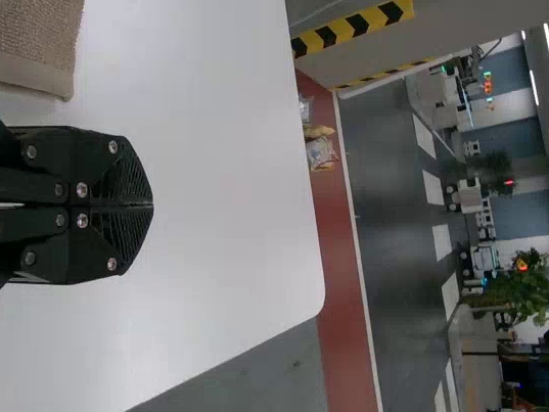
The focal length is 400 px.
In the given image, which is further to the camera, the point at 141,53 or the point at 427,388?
the point at 427,388

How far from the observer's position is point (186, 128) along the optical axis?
0.361 m

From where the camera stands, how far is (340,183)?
9.983 feet

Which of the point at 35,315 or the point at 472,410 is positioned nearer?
the point at 35,315

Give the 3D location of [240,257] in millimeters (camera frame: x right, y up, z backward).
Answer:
(-33, -50, -397)

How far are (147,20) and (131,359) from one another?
0.269 metres

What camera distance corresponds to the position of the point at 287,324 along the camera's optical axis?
44.7 centimetres

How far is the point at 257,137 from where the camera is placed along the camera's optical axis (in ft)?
1.513

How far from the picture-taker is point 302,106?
222.9 cm

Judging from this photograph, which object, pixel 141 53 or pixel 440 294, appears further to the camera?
pixel 440 294

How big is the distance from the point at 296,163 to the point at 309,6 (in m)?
2.088

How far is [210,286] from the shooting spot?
1.153ft

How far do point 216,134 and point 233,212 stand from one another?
0.078m

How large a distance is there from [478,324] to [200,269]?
30.684ft

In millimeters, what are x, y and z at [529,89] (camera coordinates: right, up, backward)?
(7341, 3373, -11272)

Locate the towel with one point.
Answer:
(16,21)

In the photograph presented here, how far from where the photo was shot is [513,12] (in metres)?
2.208

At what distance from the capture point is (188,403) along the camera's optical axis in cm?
139.2
